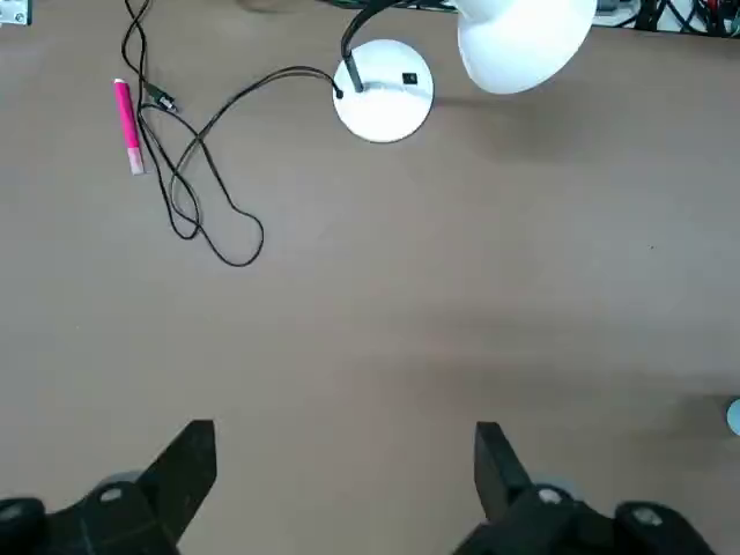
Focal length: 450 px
the camera and the spot at (139,515) less than 200 mm apart? Reply YES or NO.

YES

Depth of the spot at (98,493) from the viewer in mm?

about 96 mm

how far away is the spot at (139,515) from the spot at (94,481)
Answer in mm.

about 735 mm

Please compute the straight-line distance between the spot at (98,493) and the spot at (555,191). Answer in mm.

about 649 mm

Find the distance between the spot at (555,191) and the camera. Answer in mm.

about 633 mm

how far is the spot at (153,318) from the spot at (575,182) in real life
Answer in mm.

about 640 mm

Depth estimate for the spot at (153,318), please. Answer in mm.

about 656 mm

